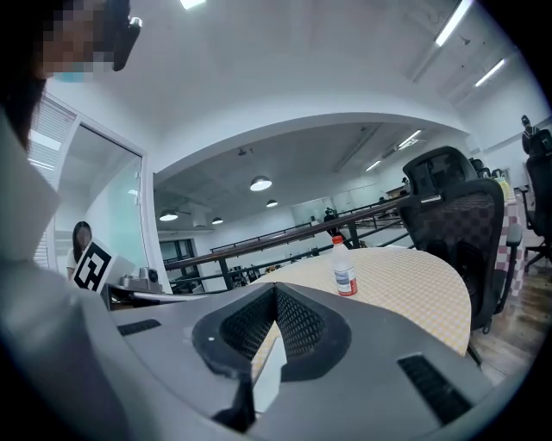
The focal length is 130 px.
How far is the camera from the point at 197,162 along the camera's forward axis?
1.43m

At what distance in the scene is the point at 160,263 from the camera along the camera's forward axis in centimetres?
109.5

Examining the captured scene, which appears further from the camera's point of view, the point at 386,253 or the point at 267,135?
the point at 267,135

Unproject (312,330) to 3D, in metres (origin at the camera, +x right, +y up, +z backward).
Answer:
(0.021, -0.064, -0.058)

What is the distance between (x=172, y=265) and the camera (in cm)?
124.2

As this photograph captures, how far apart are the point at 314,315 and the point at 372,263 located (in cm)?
68.6

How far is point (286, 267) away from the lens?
3.072 feet

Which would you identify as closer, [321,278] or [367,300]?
[367,300]

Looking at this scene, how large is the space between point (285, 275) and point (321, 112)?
1701 millimetres

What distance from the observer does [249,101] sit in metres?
1.29

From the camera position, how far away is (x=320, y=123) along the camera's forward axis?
1331mm

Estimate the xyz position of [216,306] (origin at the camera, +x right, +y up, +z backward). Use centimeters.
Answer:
(-3.3, -5.0, -6.1)

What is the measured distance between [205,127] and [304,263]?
72.51 inches

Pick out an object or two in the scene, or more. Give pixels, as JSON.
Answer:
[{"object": "notebook", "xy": [269, 380]}]

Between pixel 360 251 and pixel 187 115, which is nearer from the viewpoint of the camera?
pixel 360 251

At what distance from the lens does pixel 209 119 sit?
1.30m

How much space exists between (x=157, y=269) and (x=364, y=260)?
179.1 cm

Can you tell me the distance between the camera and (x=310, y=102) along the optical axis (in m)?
1.23
